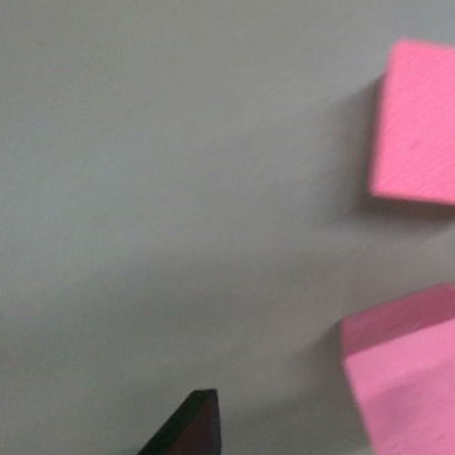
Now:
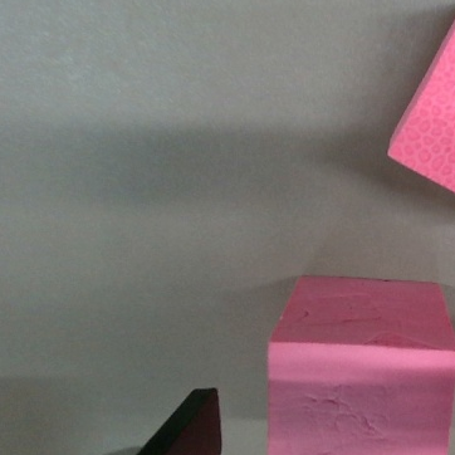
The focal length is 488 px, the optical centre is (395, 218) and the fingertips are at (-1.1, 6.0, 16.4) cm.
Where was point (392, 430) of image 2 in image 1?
out of view
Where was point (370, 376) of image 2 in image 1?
[425, 355]
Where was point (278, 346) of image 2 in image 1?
[351, 359]
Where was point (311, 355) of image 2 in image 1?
[377, 355]
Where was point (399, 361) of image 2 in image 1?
[441, 334]
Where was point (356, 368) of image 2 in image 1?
[412, 353]
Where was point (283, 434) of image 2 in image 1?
[380, 426]
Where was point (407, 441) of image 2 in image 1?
out of view
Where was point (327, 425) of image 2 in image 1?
[409, 406]
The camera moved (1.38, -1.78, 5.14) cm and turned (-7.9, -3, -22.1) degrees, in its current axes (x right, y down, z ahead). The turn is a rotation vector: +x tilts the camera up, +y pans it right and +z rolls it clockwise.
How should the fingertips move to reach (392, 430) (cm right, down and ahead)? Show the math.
Same point in image 1: out of view, so can't triangulate
Depth by eye ~ 15.0 cm
Right of the camera = (x - centre x) * depth / focal length = (392 - 395) * 15.0 / 488 = -0.1 cm
Down from the camera = (y - centre y) * depth / focal length = (430 - 218) * 15.0 / 488 = 6.5 cm
Offset = (right, down, depth) - fingertips = (-0.1, 6.5, 15.0) - (-1.1, 6.0, 16.4) = (1.0, 0.5, -1.4) cm
If I closed now, would that point be between the fingertips? yes
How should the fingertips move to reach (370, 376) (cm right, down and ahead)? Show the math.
Same point in image 1: (425, 355)
Lens distortion: small
Without the rotation = (425, 355) rotated by (7.9, 3, 22.1) degrees = (409, 292)
Parallax in y = 292 - 376 = -84 px
Pixels from centre = 292 - 218 = 74 px
Depth = (focal length * move down - pixels from centre * move ahead) / parallax = (488 * (-1.78) - 74 * 5.14) / (-84) = (-868.64 - 380.36) / (-84) = -1249 / (-84) = 14.9 cm
Right of the camera = (x - centre x) * depth / focal length = (370 - 395) * 14.9 / 488 = -0.8 cm
Down from the camera = (y - centre y) * depth / focal length = (376 - 218) * 14.9 / 488 = 4.8 cm
Offset = (right, down, depth) - fingertips = (-0.8, 4.8, 14.9) - (-1.1, 6.0, 16.4) = (0.3, -1.2, -1.5) cm
If I closed now, would that point be between the fingertips? maybe
